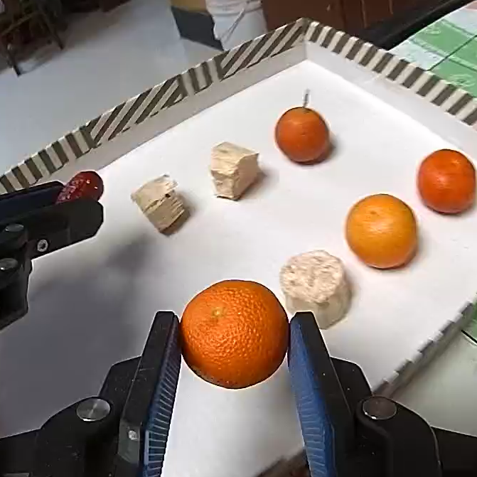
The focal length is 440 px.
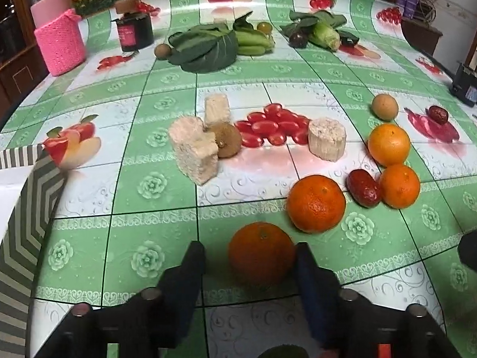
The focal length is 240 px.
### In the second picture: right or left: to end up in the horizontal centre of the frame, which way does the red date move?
left

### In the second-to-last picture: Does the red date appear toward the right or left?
left

